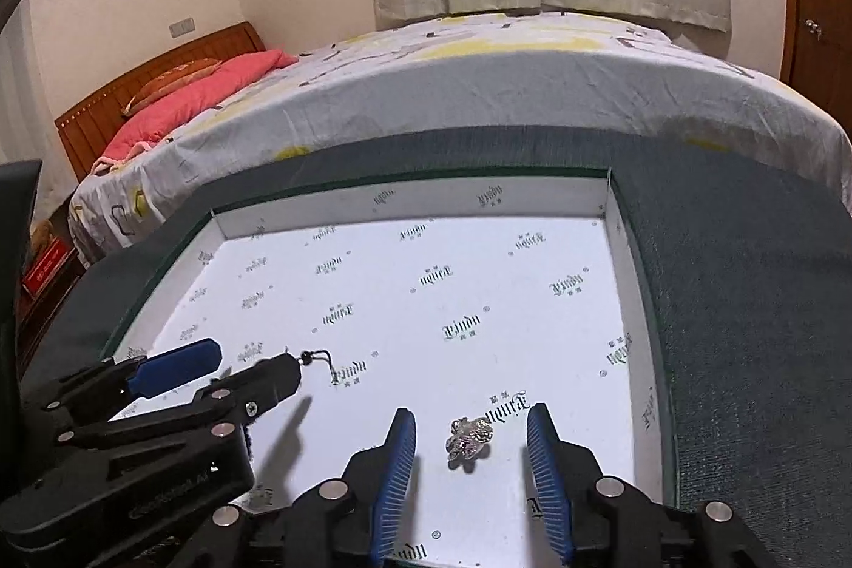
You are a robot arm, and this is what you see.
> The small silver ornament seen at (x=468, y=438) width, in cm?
Something like 1.7 cm.
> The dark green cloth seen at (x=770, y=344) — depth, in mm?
Approximately 150 mm.
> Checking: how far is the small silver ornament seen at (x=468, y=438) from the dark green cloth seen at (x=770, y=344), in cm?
Somewhere around 16.3 cm.
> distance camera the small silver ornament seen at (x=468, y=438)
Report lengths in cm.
I'd estimate 14.3 cm.
